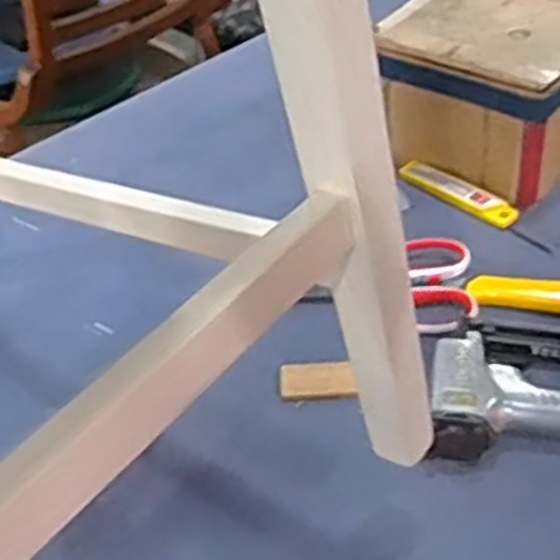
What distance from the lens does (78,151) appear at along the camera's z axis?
40.83 inches

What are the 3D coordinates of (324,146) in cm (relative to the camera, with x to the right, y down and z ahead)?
(2.2, -6.6, 44.2)

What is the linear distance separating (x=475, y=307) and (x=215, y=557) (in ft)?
1.002

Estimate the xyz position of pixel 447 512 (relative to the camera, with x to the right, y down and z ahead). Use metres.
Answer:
(0.116, 0.161, 0.612)

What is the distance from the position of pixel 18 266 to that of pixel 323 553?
45.4cm

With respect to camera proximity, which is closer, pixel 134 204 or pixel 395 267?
pixel 395 267

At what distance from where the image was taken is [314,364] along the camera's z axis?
2.370 ft

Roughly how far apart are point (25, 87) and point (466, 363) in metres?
1.073

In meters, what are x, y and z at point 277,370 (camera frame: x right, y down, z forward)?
(-0.001, 0.074, 0.726)

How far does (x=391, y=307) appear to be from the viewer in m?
0.496

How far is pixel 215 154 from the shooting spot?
968 mm

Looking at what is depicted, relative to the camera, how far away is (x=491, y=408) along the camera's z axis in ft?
2.118

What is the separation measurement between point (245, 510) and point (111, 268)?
1.026 ft

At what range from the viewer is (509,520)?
618 mm

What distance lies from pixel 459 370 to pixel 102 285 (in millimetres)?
348

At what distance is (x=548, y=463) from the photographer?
63.6cm

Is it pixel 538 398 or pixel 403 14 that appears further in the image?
pixel 403 14

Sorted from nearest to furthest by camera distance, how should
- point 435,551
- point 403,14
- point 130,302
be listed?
point 435,551 → point 130,302 → point 403,14

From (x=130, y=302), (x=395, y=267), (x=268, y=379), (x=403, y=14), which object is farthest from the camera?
(x=403, y=14)

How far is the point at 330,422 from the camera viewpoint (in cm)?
67.2

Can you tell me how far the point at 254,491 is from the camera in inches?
24.90

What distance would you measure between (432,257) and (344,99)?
41.9 cm
